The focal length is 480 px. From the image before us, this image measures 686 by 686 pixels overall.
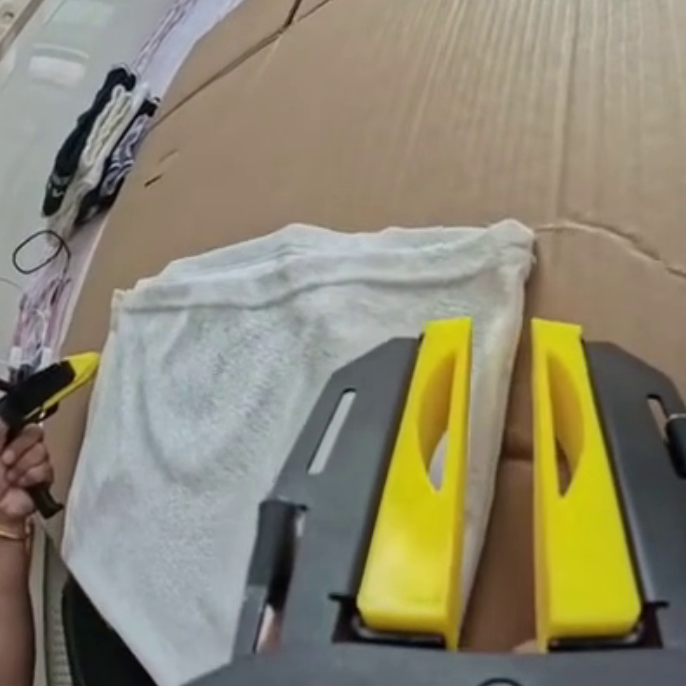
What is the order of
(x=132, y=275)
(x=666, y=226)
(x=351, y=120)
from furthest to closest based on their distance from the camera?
(x=132, y=275) > (x=351, y=120) > (x=666, y=226)

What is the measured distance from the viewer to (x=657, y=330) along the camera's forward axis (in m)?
0.403

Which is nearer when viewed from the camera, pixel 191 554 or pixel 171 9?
pixel 191 554

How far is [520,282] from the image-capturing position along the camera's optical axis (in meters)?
0.524

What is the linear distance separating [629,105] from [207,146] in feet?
4.900

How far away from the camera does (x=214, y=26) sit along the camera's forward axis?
2.554 metres

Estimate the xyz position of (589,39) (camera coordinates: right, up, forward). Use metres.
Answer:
(0.339, 0.467, 0.569)

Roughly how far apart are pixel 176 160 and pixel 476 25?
1.475m

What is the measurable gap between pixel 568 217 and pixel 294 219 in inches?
24.45

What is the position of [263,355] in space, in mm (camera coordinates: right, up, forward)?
(-143, -21, 871)

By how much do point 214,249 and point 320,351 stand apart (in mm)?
679

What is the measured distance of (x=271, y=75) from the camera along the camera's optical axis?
1.457 metres

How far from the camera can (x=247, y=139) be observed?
1.385 m

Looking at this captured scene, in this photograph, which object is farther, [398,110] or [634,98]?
[398,110]

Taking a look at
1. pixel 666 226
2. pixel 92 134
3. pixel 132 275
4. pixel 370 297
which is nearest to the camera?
pixel 666 226

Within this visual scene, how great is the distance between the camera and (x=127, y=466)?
1.265 meters

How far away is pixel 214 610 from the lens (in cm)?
82.7

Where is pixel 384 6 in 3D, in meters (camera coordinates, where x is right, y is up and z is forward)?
(0.053, 0.871, 1.086)

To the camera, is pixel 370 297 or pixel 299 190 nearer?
pixel 370 297

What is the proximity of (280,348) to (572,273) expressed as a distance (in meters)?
0.502

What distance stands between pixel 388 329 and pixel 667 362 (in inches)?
14.43

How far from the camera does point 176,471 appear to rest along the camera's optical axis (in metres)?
1.037

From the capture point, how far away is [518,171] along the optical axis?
597 mm
